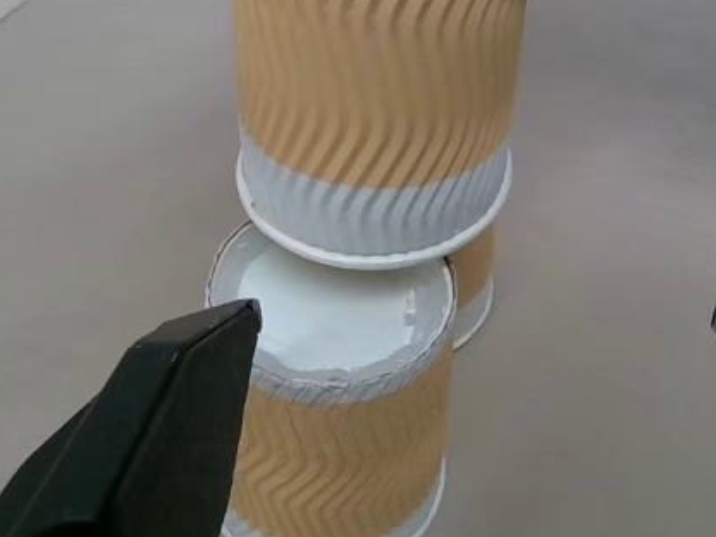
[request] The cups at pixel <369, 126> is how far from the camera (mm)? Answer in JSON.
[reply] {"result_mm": 120}
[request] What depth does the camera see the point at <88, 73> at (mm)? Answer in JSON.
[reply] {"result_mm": 319}
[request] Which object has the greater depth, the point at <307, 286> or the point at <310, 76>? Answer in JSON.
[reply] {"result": "point at <307, 286>"}
